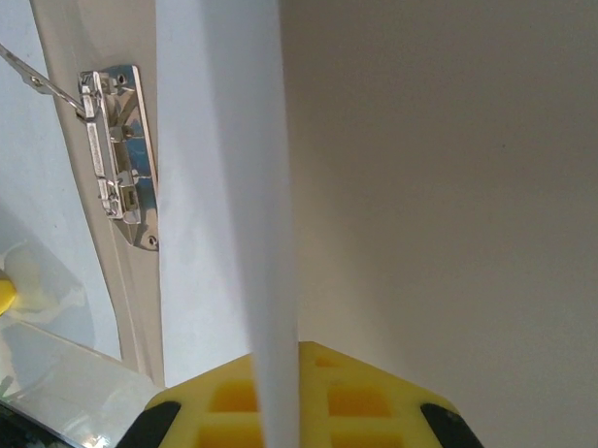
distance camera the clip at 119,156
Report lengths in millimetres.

Roughly 220mm from the viewpoint.

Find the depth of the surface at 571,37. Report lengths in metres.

The depth is 0.112m.

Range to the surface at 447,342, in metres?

0.159m or so.

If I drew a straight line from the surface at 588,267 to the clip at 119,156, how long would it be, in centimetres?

Somewhere around 22.8cm.

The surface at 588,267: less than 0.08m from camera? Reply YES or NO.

NO

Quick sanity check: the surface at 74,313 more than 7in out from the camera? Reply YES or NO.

YES

